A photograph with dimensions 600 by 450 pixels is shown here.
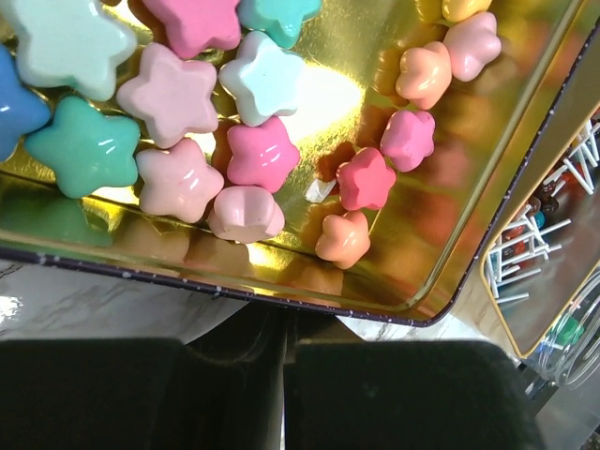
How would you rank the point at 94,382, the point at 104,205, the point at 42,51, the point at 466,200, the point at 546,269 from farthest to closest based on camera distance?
the point at 546,269
the point at 466,200
the point at 104,205
the point at 42,51
the point at 94,382

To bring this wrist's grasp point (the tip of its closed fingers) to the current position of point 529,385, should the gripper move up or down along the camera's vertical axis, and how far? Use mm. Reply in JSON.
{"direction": "down", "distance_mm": 150}

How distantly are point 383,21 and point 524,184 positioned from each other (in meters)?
0.078

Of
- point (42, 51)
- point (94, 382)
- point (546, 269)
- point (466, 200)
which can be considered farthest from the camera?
point (546, 269)

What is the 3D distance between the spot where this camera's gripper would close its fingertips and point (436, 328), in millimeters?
140

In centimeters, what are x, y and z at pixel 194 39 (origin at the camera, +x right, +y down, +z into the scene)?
(-2.6, -4.5, 8.7)

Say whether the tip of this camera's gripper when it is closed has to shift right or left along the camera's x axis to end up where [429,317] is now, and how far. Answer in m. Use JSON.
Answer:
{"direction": "right", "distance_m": 0.048}

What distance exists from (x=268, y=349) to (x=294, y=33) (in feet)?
0.262

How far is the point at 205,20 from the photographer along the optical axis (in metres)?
0.086

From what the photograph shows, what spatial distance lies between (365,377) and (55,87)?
9.2cm

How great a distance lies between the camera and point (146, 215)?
0.344 ft

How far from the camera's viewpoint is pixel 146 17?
9.0 cm

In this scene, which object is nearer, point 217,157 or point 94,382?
point 94,382

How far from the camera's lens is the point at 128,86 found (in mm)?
86

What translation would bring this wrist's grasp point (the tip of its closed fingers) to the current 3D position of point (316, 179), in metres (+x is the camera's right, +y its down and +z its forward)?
(0.011, -0.036, -0.019)

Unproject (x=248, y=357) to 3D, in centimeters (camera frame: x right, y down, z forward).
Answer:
(-0.9, 2.2, 6.2)

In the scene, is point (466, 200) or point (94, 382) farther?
point (466, 200)

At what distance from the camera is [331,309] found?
9.7 centimetres

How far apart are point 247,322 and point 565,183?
0.245 metres

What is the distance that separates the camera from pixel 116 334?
0.124 metres

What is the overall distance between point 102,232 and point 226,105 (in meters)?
0.048

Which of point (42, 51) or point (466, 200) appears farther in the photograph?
point (466, 200)

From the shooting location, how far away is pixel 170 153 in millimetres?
96

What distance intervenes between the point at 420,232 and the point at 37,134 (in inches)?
4.52

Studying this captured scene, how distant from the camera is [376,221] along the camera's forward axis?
5.62 inches

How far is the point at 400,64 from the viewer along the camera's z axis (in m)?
0.126

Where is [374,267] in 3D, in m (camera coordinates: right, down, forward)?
(0.027, 0.014, 0.139)
